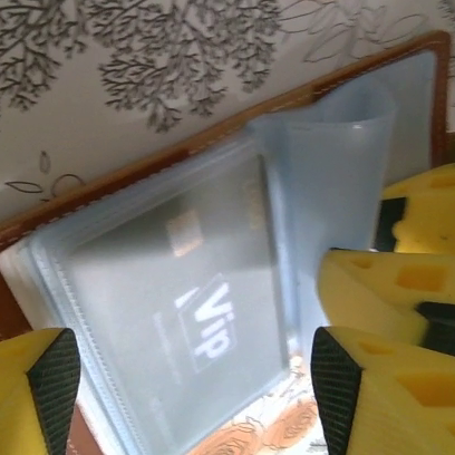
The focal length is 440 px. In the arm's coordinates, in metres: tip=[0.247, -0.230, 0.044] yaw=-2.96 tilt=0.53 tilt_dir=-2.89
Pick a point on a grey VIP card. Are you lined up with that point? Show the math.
Grey VIP card: pixel (183, 321)
Where the gripper would land: (152, 295)
Error right in the picture: about 0.008 m
Error up in the picture: about -0.012 m
Picture right, in the arm's axes = (cos(yaw), sin(yaw)) = (cos(-2.96), sin(-2.96)) = (-0.984, -0.181)
Picture up, in the arm's axes = (-sin(yaw), cos(yaw)) = (0.181, -0.984)
Move = error right * picture right + error up * picture up = 0.008 * (-0.984, -0.181) + (-0.012) * (0.181, -0.984) = (-0.010, 0.010) m
Target = tip + move = (0.247, -0.230) + (-0.010, 0.010) = (0.237, -0.220) m
Distance to move = sqrt((-0.010)^2 + 0.010^2) = 0.014 m
Lined up (within 0.02 m)? 0.014 < 0.02, so yes
